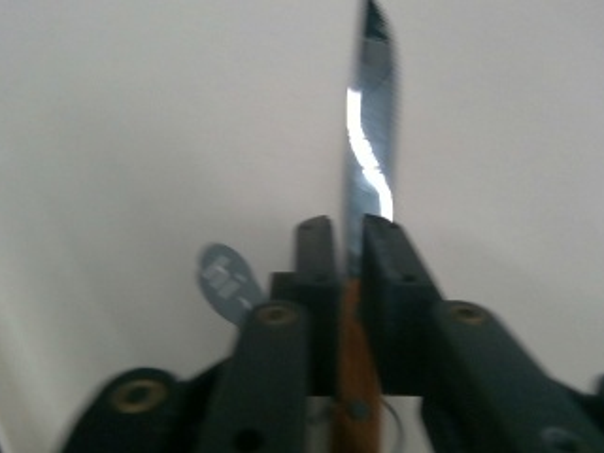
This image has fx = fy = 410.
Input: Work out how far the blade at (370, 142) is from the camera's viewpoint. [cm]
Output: That's 14.3 cm.
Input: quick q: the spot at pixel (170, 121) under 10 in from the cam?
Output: Yes.
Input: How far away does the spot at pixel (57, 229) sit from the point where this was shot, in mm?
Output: 153 mm, roughly.
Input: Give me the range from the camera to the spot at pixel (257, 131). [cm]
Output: That's 14.9 cm.
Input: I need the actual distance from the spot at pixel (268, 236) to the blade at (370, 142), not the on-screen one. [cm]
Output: Estimated: 4.8 cm.
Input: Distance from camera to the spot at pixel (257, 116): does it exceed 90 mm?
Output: Yes.
